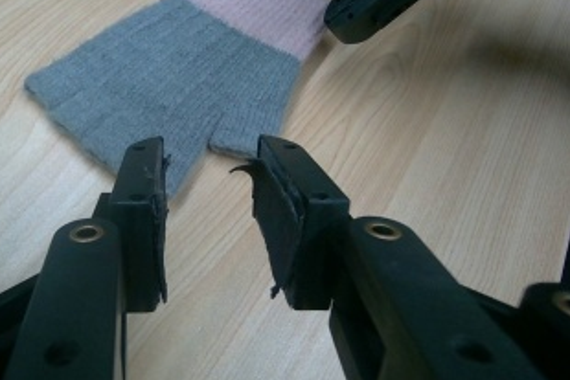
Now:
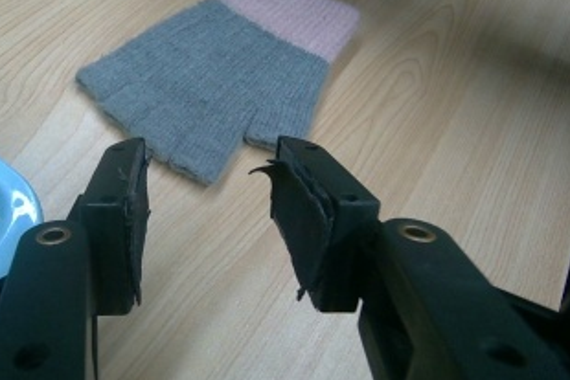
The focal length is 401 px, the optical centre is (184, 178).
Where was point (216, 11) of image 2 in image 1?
[179, 8]
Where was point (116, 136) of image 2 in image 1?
[69, 147]
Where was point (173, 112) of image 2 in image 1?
[130, 120]
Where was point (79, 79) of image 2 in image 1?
[28, 87]
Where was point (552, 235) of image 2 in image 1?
[542, 241]
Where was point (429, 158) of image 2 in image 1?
[410, 161]
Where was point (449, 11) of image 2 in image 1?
[431, 2]
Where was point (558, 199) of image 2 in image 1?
[548, 200]
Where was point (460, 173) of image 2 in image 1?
[444, 176]
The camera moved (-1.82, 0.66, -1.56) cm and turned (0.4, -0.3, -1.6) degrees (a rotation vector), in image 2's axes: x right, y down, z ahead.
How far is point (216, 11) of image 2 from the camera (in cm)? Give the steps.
Match in image 1: (179, 8)
Lens distortion: small
With the camera's turn undone = (179, 8) rotated by (-0.4, 0.3, 1.6) degrees = (186, 11)
Parallax in x = 186 − 216 = -30 px
Pixels from centre = 186 − 184 = 2 px
Depth = (focal length × move right − pixels from centre × move ahead) ÷ parallax = (401 × (-1.82) − 2 × (-1.56)) ÷ (-30) = (-729.82 − (-3.12)) ÷ (-30) = -726.7 ÷ (-30) = 24.2 cm
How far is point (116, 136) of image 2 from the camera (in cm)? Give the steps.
Match in image 1: (69, 147)
Lens distortion: small
With the camera's turn undone = (69, 147) rotated by (-0.4, 0.3, 1.6) degrees = (72, 147)
Parallax in x = 72 − 116 = -44 px
Pixels from centre = 72 − 184 = -112 px
Depth = (focal length × move right − pixels from centre × move ahead) ÷ parallax = (401 × (-1.82) − (-112) × (-1.56)) ÷ (-44) = (-729.82 − 174.72) ÷ (-44) = -904.54 ÷ (-44) = 20.6 cm
